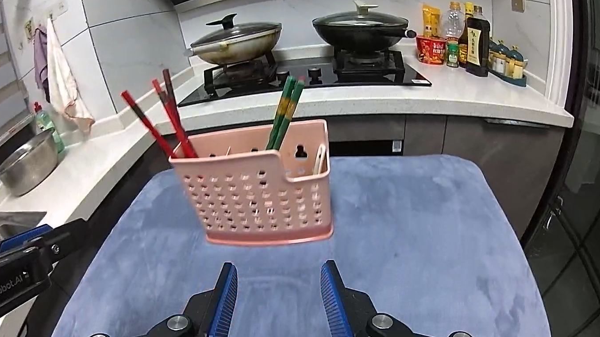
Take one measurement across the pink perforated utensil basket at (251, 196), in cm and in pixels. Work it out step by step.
Actual size ≈ 16.1 cm
Opposite edges: (246, 127), (260, 245)
Size in pixels = sqrt((260 - 246)^2 + (245 - 127)^2) = 119 px
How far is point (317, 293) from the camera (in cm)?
31.0
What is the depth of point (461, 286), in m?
0.270
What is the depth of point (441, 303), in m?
0.262
